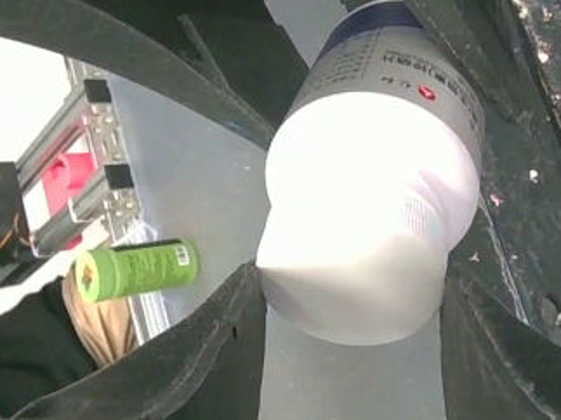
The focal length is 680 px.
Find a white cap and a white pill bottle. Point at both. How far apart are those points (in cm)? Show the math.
White cap: pixel (351, 254), depth ≈ 13.2 cm
White pill bottle: pixel (374, 153), depth ≈ 14.2 cm
Difference across the image ≈ 2.0 cm
Depth difference = 14.2 − 13.2 = 1.0 cm
Straight-line distance = √(difference across the image² + depth difference²) = √(2.0² + 1.0²) = 2.2 cm
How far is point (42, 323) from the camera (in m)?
0.993
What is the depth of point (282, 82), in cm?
20.3
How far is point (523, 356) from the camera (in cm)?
9.2
